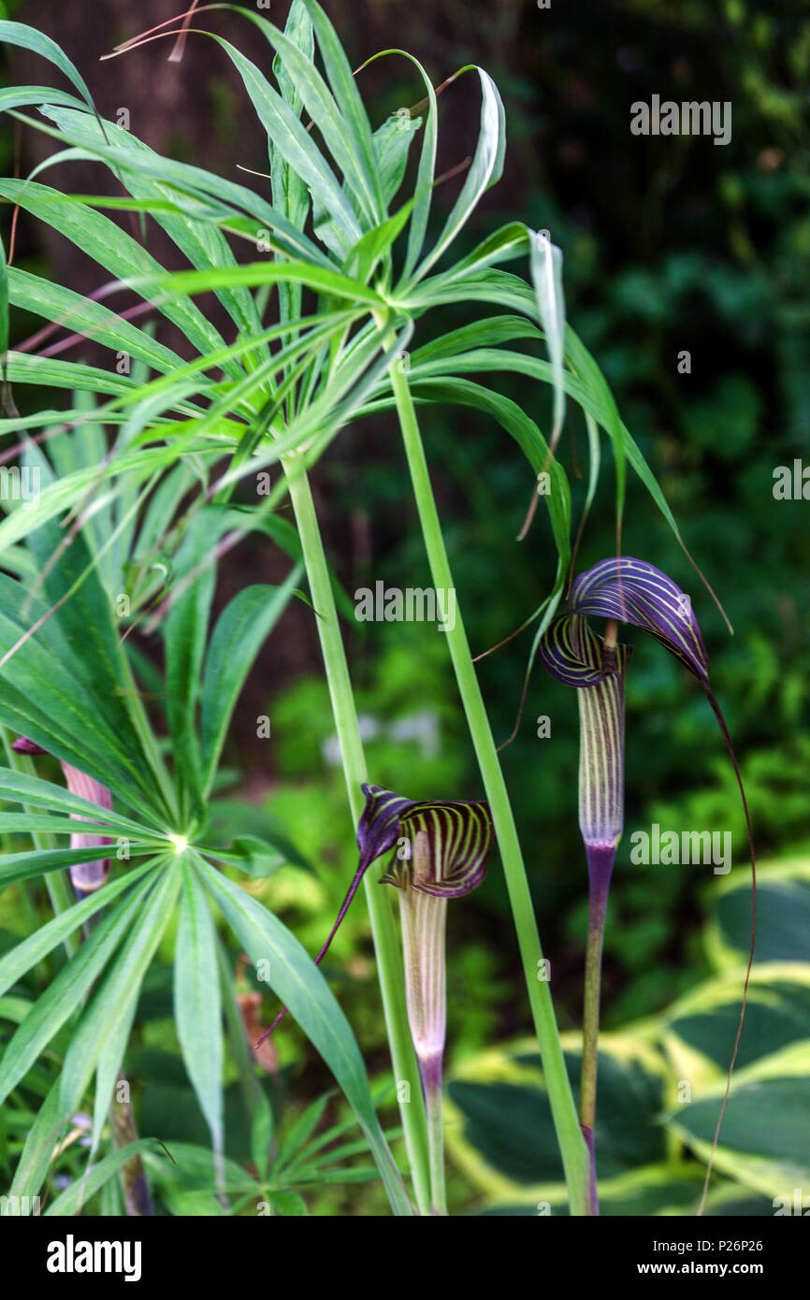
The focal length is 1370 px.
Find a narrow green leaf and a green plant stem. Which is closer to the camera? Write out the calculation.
Narrow green leaf: at (309, 1010), depth: about 45.8 cm
Green plant stem: at (499, 816), depth: about 51.3 cm
Depths: 45.8 < 51.3
Closer to the camera: narrow green leaf
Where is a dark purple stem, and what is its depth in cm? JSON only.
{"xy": [590, 1007], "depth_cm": 52.6}
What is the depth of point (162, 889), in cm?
50.6
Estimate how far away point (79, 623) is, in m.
0.50
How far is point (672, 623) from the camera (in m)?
0.51
